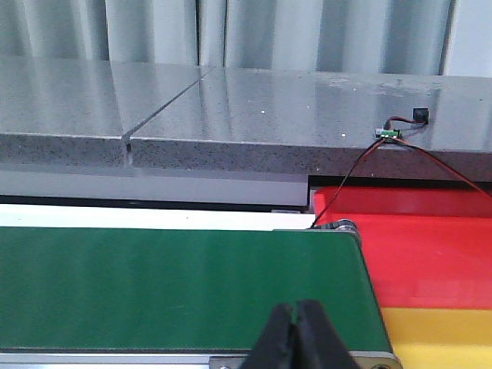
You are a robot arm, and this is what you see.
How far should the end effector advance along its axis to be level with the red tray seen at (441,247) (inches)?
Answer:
15.0 inches.
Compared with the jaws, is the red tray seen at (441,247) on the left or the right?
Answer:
Right.
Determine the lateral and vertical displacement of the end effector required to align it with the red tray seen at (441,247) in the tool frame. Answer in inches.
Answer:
Right by 6.3 inches; down by 5.9 inches.
